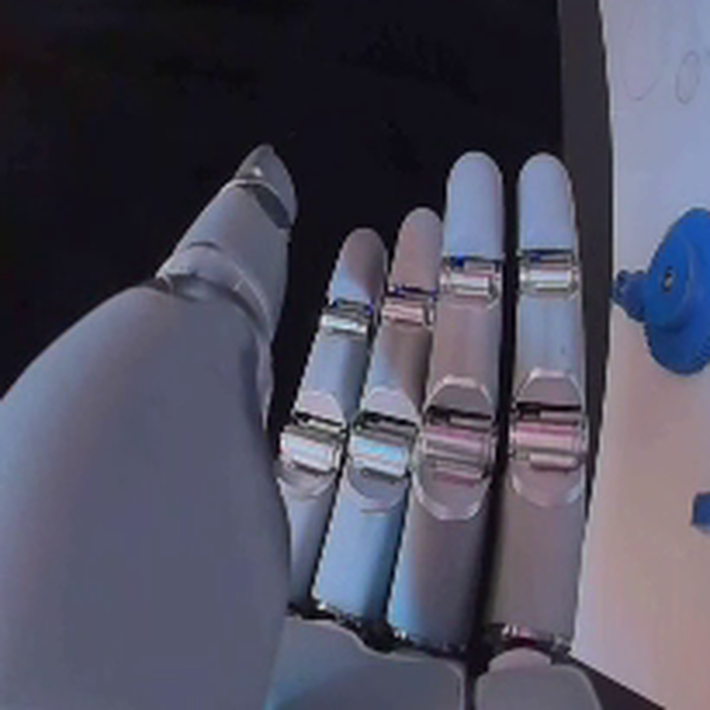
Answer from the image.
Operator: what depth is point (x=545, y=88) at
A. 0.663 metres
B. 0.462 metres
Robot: A. 0.663 metres
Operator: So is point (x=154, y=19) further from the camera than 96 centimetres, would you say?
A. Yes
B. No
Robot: B. No
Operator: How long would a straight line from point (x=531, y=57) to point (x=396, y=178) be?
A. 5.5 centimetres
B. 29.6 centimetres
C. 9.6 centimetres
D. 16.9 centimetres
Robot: B. 29.6 centimetres
